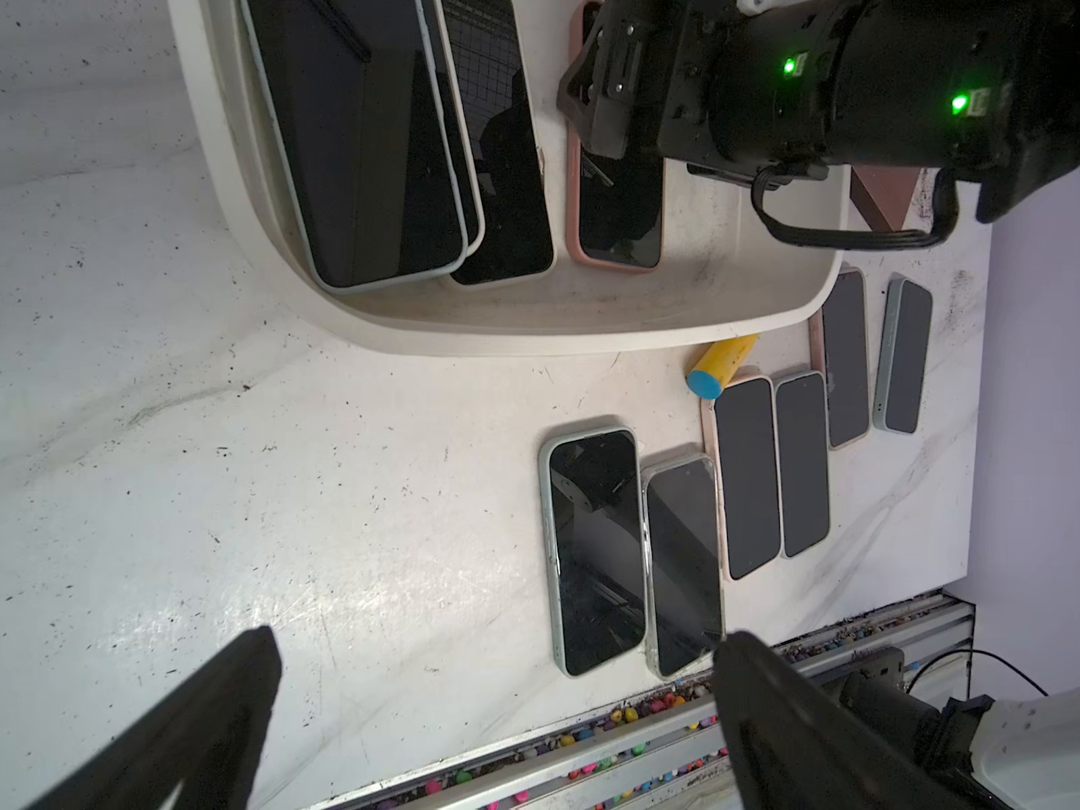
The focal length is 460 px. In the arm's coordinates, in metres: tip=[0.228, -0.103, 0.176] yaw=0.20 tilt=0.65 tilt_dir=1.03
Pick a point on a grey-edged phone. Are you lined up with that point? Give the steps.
Grey-edged phone: at (802, 392)
Going straight down, the gripper lands at: (360, 500)
Offset right in the image ≈ 0.376 m
Offset up in the image ≈ 0.053 m
Image right, in the arm's axes = (cos(yaw), sin(yaw)) = (cos(0.20), sin(0.20)) = (0.980, 0.199)
Image up, in the arm's axes = (-sin(yaw), cos(yaw)) = (-0.199, 0.980)
Move = offset right × image right + offset up × image up = 0.376 × (0.980, 0.199) + 0.053 × (-0.199, 0.980) = (0.358, 0.127) m
New position = tip + move = (0.228, -0.103) + (0.358, 0.127) = (0.586, 0.024) m
Length of the move = √(0.358² + 0.127²) = 0.380 m
Lined up (within 0.02 m)? 0.380 ≥ 0.02, so no
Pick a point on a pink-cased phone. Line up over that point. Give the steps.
Pink-cased phone: at (582, 257)
Going straight down, the gripper lands at: (360, 500)
Offset right in the image ≈ 0.135 m
Offset up in the image ≈ 0.134 m
Image right, in the arm's axes = (cos(yaw), sin(yaw)) = (cos(0.20), sin(0.20)) = (0.980, 0.199)
Image up, in the arm's axes = (-sin(yaw), cos(yaw)) = (-0.199, 0.980)
Move = offset right × image right + offset up × image up = 0.135 × (0.980, 0.199) + 0.134 × (-0.199, 0.980) = (0.106, 0.158) m
New position = tip + move = (0.228, -0.103) + (0.106, 0.158) = (0.334, 0.055) m
Length of the move = √(0.106² + 0.158²) = 0.190 m
Lined up already (within 0.02 m)? 0.190 ≥ 0.02, so no
